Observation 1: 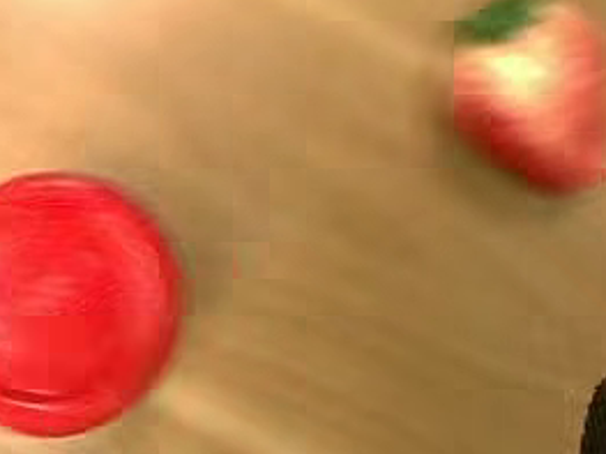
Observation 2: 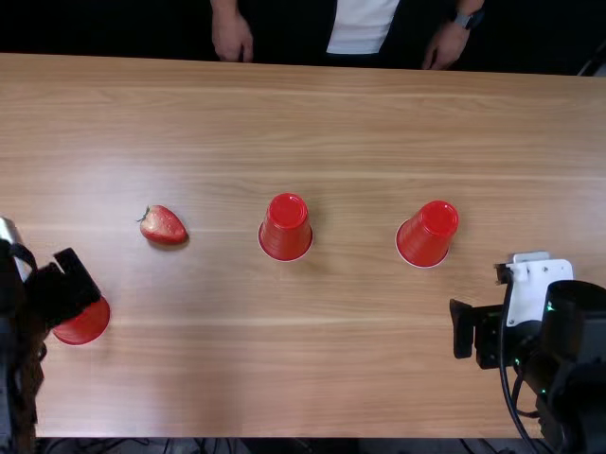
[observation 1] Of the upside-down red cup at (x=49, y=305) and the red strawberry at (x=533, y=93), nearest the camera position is the upside-down red cup.
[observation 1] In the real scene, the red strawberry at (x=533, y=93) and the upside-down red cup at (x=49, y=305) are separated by 19.6 cm, point to point.
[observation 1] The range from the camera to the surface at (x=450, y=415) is 36.4 cm.
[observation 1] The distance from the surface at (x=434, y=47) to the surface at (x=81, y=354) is 21.4 cm.
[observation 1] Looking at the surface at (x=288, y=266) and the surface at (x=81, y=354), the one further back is the surface at (x=288, y=266).
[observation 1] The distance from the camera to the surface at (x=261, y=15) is 35.8 cm.
